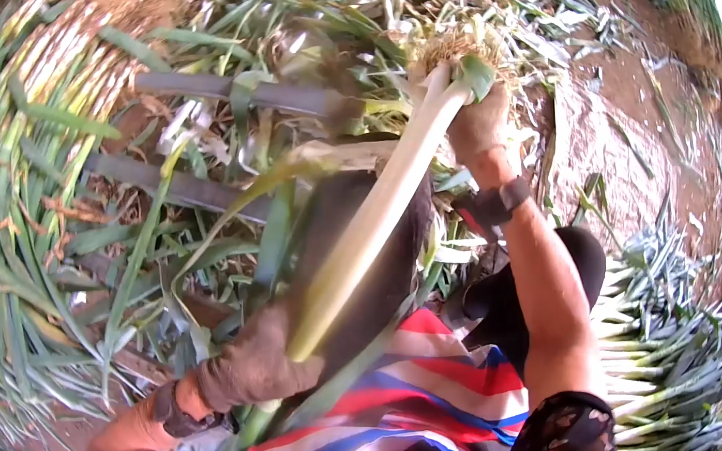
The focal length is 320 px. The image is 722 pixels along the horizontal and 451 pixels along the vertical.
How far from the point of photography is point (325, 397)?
0.30 meters

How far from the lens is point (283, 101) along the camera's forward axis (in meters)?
0.46

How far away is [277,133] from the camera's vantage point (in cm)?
74.3

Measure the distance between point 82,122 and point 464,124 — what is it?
0.64 meters

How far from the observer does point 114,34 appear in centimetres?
37.6

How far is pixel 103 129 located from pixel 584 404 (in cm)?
78.3

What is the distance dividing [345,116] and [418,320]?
30.9 centimetres

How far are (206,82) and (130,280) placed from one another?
0.35 m

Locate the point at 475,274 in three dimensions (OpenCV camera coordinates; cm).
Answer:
(29.9, 12.3, 78.1)

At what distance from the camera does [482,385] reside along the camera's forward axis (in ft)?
1.09

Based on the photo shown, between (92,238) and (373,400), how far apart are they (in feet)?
1.75

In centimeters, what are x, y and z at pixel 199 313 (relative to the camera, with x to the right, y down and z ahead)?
(-23.5, 12.7, 40.8)

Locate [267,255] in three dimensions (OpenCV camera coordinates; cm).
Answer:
(-13.1, 4.2, 42.9)

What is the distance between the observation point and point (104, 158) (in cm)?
45.4

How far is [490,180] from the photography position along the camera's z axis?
29.7cm

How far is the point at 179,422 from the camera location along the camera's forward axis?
214 millimetres

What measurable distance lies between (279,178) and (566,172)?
0.87 metres

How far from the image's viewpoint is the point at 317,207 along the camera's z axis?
16.38 inches
